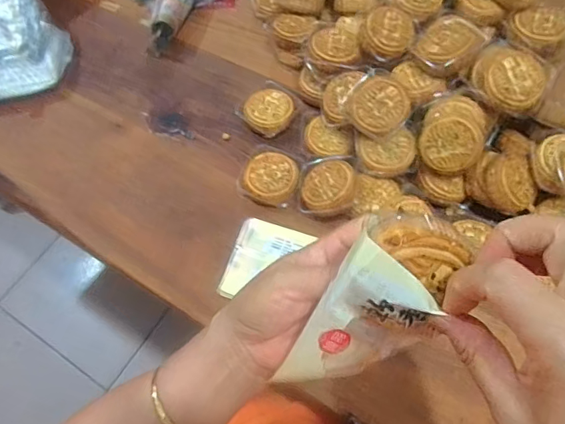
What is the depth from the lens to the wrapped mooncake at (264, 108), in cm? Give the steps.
Opposite edges: (289, 92), (251, 130)
Real size parallel to the image plane ≈ 7.5 cm
Size in the image = sqrt((289 - 251)^2 + (130 - 92)^2) = 54 px
Focal length ≈ 460 px
Distance = focal length * real size / size in the image = 460 * 7.5 / 54 = 63.9 cm
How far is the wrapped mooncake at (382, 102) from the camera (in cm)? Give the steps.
Opposite edges: (345, 107), (411, 107)
Real size parallel to the image plane ≈ 7.7 cm
Size in the image = 411 - 345 = 66 px
Distance = focal length * real size / size in the image = 460 * 7.7 / 66 = 53.7 cm
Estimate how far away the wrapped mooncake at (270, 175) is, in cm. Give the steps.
Opposite edges: (240, 178), (299, 178)
Real size parallel to the image plane ≈ 7.6 cm
Size in the image = 299 - 240 = 59 px
Distance = focal length * real size / size in the image = 460 * 7.6 / 59 = 59.3 cm
